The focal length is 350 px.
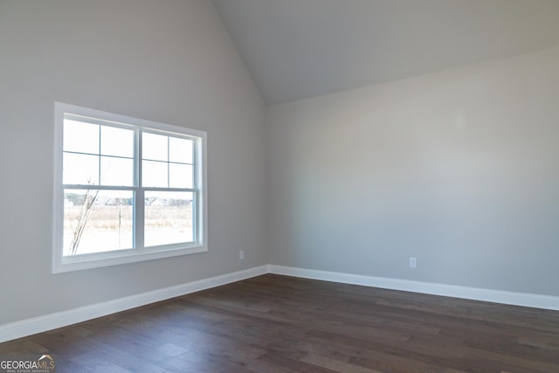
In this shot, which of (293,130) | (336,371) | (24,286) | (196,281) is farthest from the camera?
(293,130)

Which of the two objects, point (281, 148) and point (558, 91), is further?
point (281, 148)

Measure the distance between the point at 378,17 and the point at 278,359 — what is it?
12.2 ft

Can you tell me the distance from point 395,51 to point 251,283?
3.57 m

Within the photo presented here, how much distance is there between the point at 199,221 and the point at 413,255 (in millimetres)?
2784

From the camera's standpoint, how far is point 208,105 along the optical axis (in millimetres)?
4797

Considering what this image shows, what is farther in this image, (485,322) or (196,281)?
(196,281)

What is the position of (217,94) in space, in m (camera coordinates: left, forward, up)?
(0.86, 4.95, 1.28)

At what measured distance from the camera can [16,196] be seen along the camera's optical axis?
3.01 meters

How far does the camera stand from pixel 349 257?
494 centimetres

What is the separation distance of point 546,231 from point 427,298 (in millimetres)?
1419

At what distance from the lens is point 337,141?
513cm

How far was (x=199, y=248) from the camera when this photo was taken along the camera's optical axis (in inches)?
182

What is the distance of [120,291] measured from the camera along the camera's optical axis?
3.72 meters

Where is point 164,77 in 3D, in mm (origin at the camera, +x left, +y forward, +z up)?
(1370, 4227, 1303)

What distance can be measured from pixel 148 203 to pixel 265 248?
2.23 m

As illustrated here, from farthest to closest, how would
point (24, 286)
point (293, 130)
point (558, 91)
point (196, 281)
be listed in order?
point (293, 130) > point (196, 281) > point (558, 91) > point (24, 286)

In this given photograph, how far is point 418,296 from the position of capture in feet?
13.8

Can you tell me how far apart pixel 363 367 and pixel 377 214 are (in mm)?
2595

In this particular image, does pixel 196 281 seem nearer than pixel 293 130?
Yes

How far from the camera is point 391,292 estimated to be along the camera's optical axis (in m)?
4.43

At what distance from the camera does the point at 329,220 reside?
5.15m

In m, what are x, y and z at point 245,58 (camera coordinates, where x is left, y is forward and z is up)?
(0.51, 5.32, 1.93)
